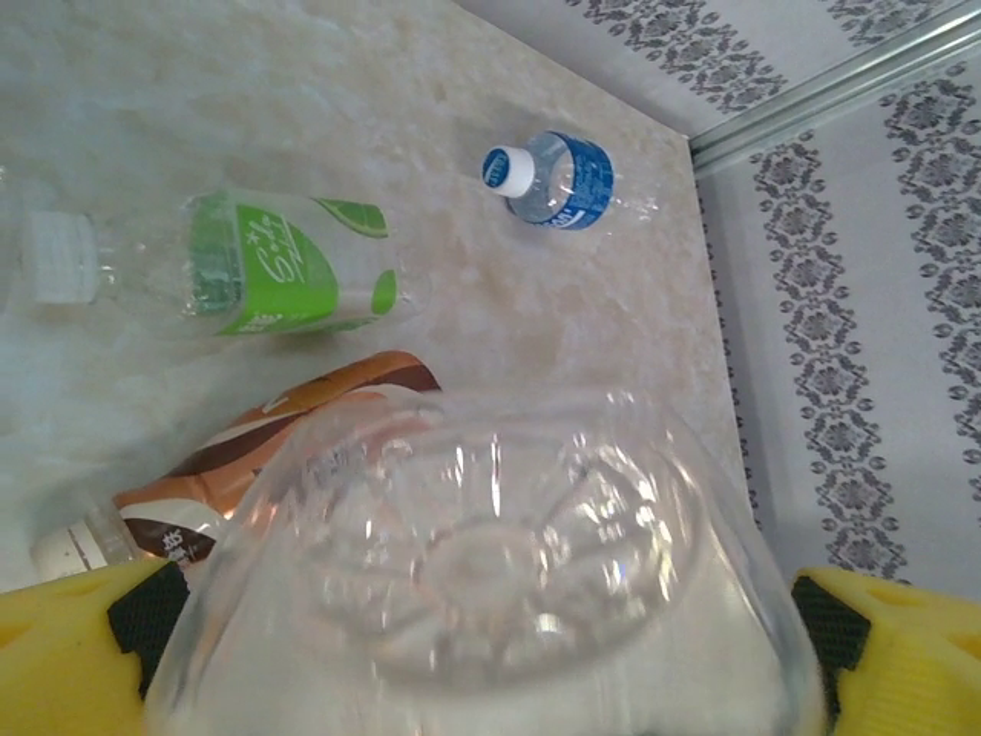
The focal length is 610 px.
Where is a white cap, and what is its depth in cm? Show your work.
Pixel: (59, 238)
Opposite edges: (59, 213), (59, 302)
Size in the image = 302 − 213 = 89 px
Physical size ≈ 3.1 cm
Depth = focal length × physical size / size in the image = 610 × 3.1 / 89 = 21.2 cm
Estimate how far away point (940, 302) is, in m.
0.56
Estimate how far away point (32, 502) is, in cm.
22.0
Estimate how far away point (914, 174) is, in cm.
58.1
